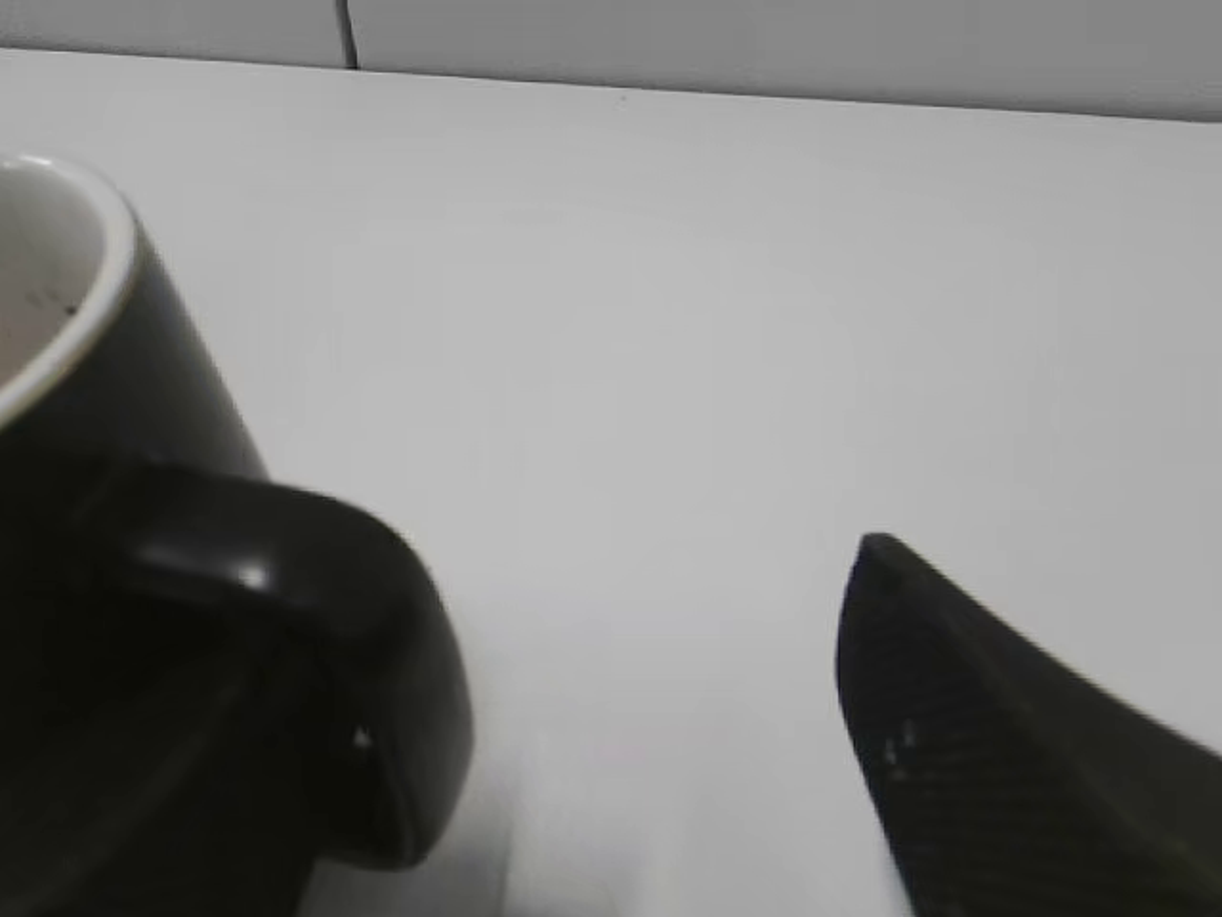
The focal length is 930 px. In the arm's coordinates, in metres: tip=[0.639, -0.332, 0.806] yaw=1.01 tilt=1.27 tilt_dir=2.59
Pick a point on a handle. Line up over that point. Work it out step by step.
Handle: pixel (396, 621)
Going straight down, the gripper lands at: (617, 763)
Error right in the picture ≈ -0.018 m
Error up in the picture ≈ -0.020 m (measured parallel to the ground, though from here the point appears above the landing spot)
Picture right, in the arm's axes = (cos(yaw), sin(yaw)) = (cos(1.01), sin(1.01)) = (0.532, 0.847)
Picture up, in the arm's axes = (-sin(yaw), cos(yaw)) = (-0.847, 0.532)
Move = error right × picture right + error up × picture up = -0.018 × (0.532, 0.847) + (-0.020) × (-0.847, 0.532) = (0.007, -0.026) m
Target = tip + move = (0.639, -0.332) + (0.007, -0.026) = (0.646, -0.358) m
Length of the move = √(0.007² + (-0.026)²) = 0.027 m
Lined up before the move (within 0.02 m)? 0.027 ≥ 0.02, so no
